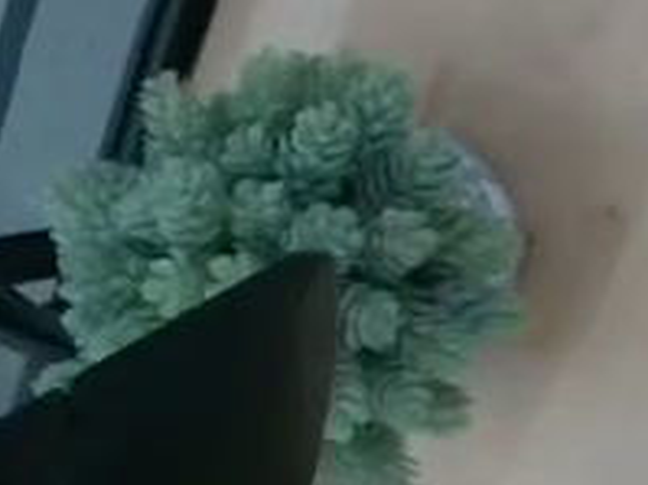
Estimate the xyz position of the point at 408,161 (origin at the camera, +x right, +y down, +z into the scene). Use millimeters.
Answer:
(25, -23, 304)

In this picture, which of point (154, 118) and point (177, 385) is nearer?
point (177, 385)

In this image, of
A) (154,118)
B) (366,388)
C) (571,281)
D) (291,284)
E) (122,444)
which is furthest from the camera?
(571,281)

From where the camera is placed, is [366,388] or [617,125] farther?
[617,125]

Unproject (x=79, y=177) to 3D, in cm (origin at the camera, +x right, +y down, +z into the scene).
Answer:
(-7.1, -2.0, 33.8)

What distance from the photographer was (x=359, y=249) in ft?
0.98

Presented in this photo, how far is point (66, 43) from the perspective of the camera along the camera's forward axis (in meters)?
1.83

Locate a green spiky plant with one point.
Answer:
[301, 232]

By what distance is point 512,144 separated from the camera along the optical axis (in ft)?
1.25

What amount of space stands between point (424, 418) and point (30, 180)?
1717 mm

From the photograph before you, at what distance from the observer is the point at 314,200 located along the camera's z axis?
0.31 m

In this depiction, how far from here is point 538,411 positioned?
1.282 ft

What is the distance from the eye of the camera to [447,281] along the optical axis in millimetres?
315

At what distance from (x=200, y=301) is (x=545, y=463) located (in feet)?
0.52

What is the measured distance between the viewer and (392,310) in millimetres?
295

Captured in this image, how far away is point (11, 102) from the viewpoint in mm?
1941

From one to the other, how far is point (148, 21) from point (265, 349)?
390 millimetres

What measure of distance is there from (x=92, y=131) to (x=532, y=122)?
1516 millimetres
